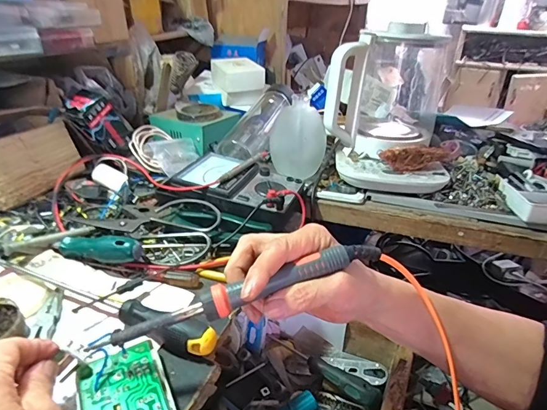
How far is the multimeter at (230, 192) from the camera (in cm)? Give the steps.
Edges: (169, 178), (300, 213)
Actual size across the line of sight ≈ 19.7 cm
Size in the image = √((300 − 169)² + (213 − 178)²) = 136 px
Focal length ≈ 390 px
Depth = focal length × actual size ÷ size in the image = 390 × 19.7 ÷ 136 = 56.5 cm
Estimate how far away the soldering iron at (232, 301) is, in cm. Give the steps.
Edges: (86, 350), (380, 250)
Actual size across the line of sight ≈ 24.3 cm
Size in the image = √((380 − 86)² + (350 − 250)²) = 311 px
Depth = focal length × actual size ÷ size in the image = 390 × 24.3 ÷ 311 = 30.5 cm
